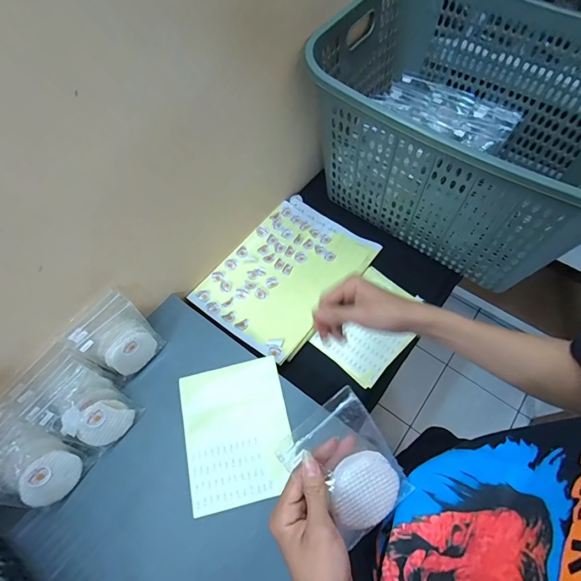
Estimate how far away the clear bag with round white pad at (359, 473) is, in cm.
38.6
